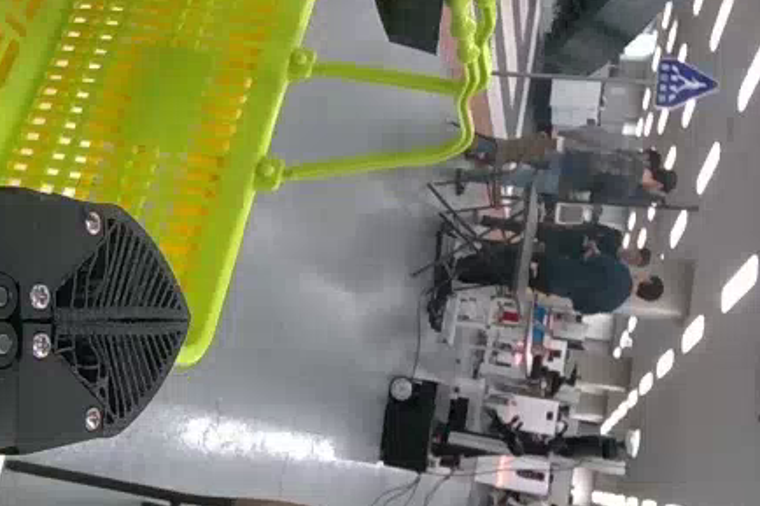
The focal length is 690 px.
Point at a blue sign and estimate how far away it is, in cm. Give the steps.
Pixel: (682, 84)
Edges: (657, 81), (714, 87)
Size in pixels = sqrt((714 - 657)**2 + (87 - 81)**2) = 57 px
Actual size ~ 45.9 cm
Distance = focal length * actual size / size in pixels = 690 * 45.9 / 57 = 555.6 cm
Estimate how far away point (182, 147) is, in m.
0.443
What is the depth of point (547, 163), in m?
5.314
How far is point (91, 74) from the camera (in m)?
0.465
